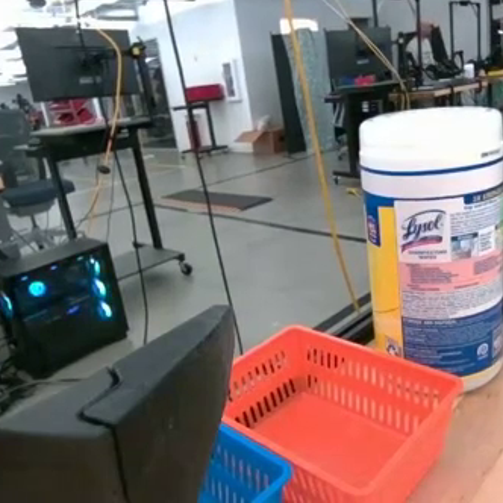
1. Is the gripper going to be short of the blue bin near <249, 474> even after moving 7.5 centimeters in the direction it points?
Yes.
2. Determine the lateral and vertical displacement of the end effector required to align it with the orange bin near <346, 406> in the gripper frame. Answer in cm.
Right: 0.7 centimeters, then down: 19.6 centimeters.
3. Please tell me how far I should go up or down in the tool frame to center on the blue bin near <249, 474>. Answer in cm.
Down: 16.1 centimeters.
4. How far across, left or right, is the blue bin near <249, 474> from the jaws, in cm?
Left: 5.1 centimeters.
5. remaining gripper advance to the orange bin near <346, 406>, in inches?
8.4 inches.
